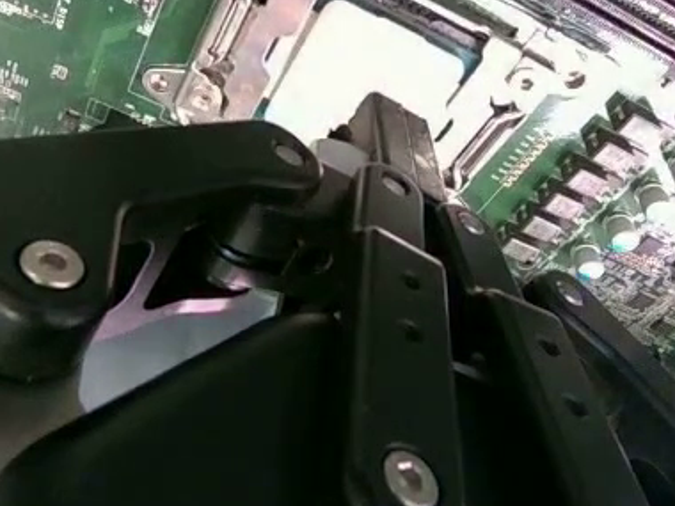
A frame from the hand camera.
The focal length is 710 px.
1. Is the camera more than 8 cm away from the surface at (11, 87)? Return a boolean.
True
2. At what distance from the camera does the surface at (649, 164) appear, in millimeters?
199
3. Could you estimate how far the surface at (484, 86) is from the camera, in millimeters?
177
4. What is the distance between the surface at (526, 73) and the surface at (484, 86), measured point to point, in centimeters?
1.1
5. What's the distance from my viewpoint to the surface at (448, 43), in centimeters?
17.0
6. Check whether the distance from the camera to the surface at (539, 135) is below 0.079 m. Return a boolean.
False
